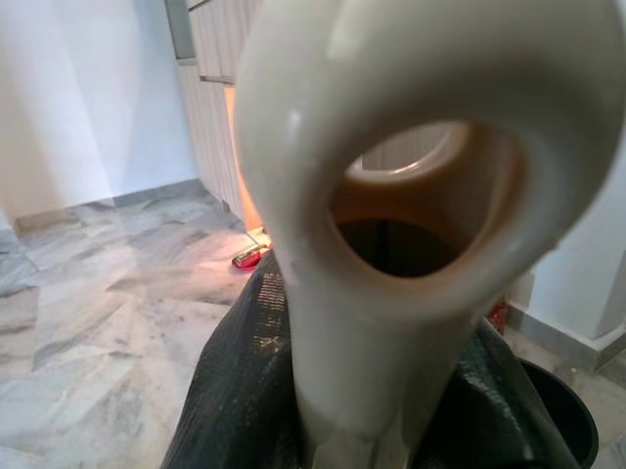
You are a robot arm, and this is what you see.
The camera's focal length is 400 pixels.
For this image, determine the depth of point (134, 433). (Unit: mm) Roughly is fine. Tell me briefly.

998mm from the camera.

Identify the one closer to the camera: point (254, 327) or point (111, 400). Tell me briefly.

Point (254, 327) is closest.

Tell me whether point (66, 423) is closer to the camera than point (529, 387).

no

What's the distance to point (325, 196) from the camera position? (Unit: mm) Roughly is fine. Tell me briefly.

Roughly 57mm from the viewpoint.

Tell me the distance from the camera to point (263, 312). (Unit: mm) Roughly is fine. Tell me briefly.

That's 64mm.

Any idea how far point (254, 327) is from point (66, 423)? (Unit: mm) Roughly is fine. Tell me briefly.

That's roughly 1260mm.

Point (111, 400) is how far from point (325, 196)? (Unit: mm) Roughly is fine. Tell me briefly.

1267mm

